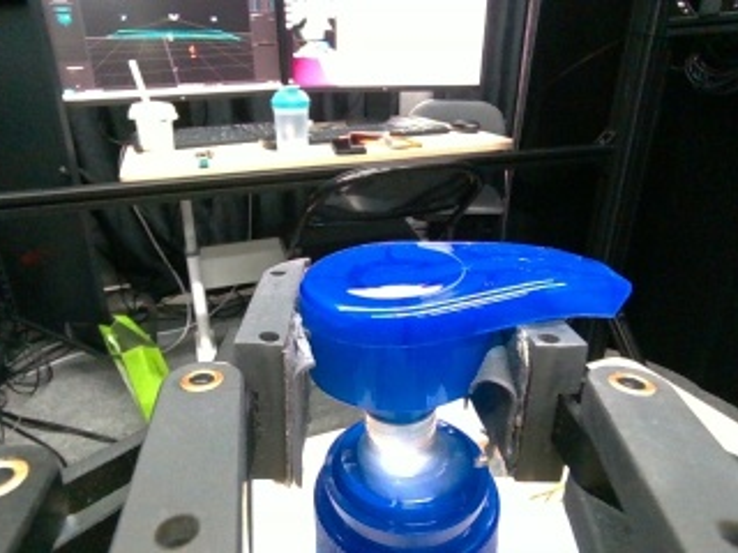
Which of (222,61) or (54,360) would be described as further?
(54,360)

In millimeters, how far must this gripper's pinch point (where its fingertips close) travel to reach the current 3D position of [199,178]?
927

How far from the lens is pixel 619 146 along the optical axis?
1245 millimetres

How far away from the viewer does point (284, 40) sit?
1.40 meters

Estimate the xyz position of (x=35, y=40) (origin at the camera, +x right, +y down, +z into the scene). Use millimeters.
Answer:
(-803, -570, 1156)

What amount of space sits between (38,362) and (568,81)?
72.40 inches

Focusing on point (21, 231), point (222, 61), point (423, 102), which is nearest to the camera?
point (222, 61)

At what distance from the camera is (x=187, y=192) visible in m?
0.95

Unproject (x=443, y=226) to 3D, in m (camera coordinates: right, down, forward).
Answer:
(0.198, -0.132, 1.353)

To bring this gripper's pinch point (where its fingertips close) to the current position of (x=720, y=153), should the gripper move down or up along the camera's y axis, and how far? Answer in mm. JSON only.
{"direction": "up", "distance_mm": 282}

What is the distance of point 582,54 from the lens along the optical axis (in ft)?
3.96

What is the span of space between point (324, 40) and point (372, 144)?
38.7 centimetres

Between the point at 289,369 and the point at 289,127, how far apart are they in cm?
117.3

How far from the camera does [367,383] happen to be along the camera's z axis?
3.42 inches

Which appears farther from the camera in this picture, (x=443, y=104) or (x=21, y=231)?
(x=443, y=104)

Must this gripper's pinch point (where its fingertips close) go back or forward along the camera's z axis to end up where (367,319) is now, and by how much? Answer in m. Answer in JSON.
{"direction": "back", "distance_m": 0.031}

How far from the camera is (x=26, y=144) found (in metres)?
1.29

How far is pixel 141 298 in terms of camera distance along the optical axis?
1988mm

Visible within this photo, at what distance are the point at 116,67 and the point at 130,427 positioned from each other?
99.0cm

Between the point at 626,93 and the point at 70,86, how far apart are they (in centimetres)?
137.4

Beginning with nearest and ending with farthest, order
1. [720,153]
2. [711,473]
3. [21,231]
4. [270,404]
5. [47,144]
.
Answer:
[711,473] < [270,404] < [720,153] < [47,144] < [21,231]

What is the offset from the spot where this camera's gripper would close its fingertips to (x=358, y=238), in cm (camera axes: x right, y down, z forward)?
(-3.4, -11.2, 126.6)

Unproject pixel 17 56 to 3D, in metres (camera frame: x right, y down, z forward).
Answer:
(-0.885, -0.555, 1.204)

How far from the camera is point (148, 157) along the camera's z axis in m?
1.19

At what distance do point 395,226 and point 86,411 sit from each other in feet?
3.53

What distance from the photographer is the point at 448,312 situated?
0.272 feet

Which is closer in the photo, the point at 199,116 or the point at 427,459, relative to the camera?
the point at 427,459
